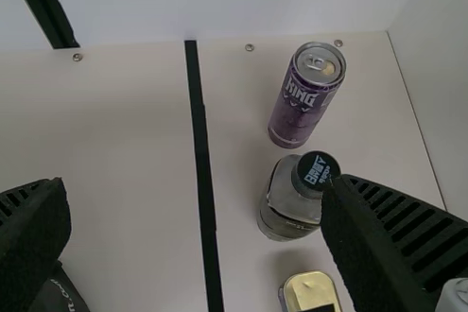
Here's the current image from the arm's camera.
Operator: In the actual world, the bottle at x=289, y=215 is how far from the purple can at x=314, y=78? Roughly is fine.
Robot: Approx. 14 centimeters
Operator: Width across the purple can, please. Roughly is fine.
Robot: Approx. 5 centimeters
Operator: Report the depth value at the purple can. Roughly is fine.
Robot: Approx. 37 centimeters
